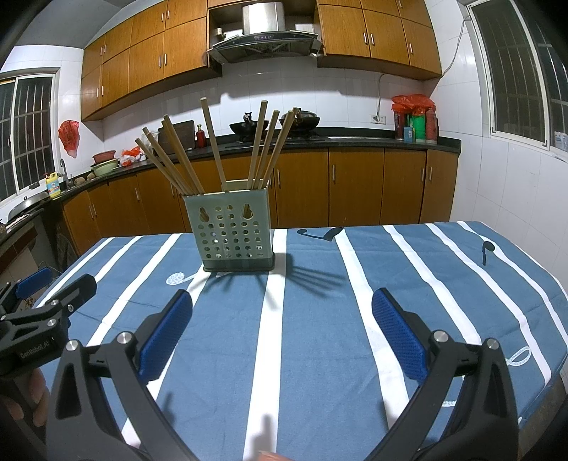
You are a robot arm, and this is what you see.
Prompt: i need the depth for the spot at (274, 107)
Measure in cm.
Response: around 175.1 cm

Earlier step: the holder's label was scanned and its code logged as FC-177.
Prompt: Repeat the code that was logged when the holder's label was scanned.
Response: FC-177

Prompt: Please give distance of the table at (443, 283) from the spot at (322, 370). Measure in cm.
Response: around 25.1 cm

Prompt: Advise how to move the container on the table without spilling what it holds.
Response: Keep it upright and lift slowly

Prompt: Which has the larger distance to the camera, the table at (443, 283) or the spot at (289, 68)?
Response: the spot at (289, 68)

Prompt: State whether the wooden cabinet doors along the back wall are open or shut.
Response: shut

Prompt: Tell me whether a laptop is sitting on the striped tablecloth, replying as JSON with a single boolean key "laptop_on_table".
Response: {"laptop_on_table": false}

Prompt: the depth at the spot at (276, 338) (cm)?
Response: around 23.9 cm

